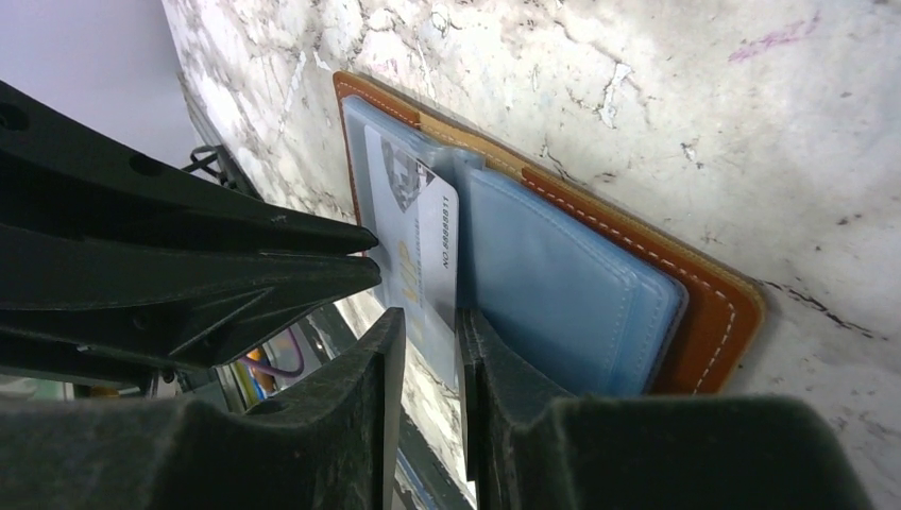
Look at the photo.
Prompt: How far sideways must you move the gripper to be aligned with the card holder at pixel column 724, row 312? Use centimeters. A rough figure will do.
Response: Right by 5 cm.

